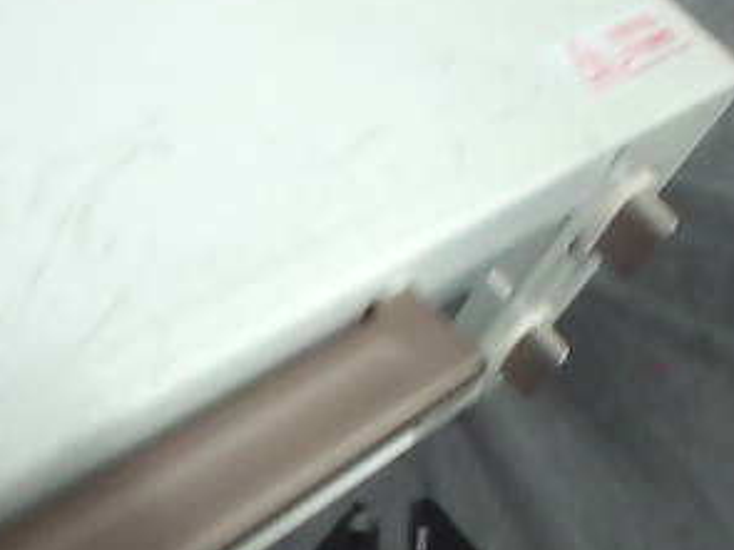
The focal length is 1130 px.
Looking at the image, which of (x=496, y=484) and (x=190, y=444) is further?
(x=496, y=484)

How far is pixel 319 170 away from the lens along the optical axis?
25.6 centimetres

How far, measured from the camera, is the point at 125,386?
20.9cm

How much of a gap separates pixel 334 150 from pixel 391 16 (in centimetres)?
5.6

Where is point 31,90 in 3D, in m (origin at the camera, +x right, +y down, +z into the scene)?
(-0.071, -0.039, 0.243)

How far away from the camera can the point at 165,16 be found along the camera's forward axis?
270 mm

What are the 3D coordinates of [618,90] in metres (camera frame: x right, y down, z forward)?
(0.070, -0.051, 0.311)

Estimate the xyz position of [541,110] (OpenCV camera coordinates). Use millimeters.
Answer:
(46, -43, 295)

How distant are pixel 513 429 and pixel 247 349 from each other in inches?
11.18

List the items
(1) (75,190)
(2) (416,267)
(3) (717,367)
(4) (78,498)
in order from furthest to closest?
(3) (717,367) > (2) (416,267) > (1) (75,190) > (4) (78,498)

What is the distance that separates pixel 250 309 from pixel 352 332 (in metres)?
0.030

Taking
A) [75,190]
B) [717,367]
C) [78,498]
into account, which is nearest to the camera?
[78,498]

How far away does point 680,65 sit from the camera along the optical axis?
328mm

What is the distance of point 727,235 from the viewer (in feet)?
2.028

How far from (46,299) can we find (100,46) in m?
0.071

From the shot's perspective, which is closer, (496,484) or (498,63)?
(498,63)

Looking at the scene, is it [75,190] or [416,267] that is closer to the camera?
[75,190]

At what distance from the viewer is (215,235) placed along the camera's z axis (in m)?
0.236

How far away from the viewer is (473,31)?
30.6cm

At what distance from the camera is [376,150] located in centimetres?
26.6

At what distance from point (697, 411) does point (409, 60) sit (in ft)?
1.010

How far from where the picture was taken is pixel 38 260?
218mm

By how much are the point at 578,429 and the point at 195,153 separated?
303 mm
